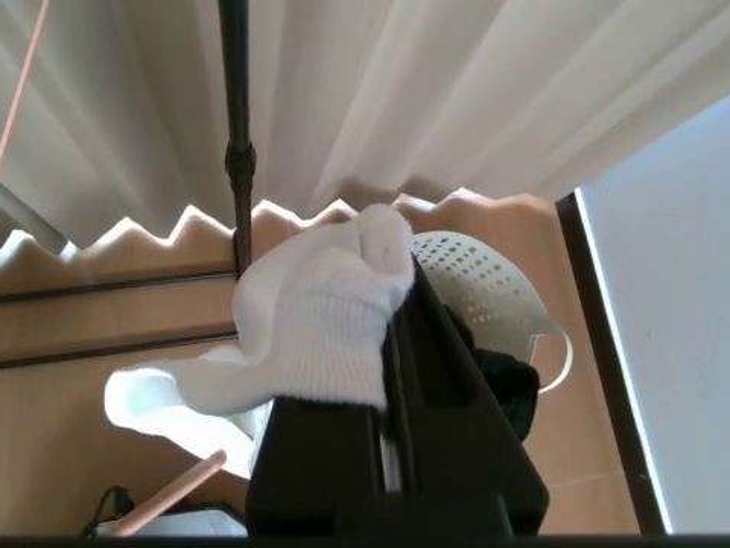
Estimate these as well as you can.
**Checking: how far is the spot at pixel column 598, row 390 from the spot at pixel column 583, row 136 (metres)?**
0.746 m.

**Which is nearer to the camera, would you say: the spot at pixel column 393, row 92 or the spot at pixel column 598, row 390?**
The spot at pixel column 393, row 92.

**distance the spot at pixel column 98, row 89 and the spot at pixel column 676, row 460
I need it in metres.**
1.499 m.

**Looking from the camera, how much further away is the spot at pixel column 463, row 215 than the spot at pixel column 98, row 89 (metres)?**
0.830 m.

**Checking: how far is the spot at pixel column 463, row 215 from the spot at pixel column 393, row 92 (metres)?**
0.704 m.

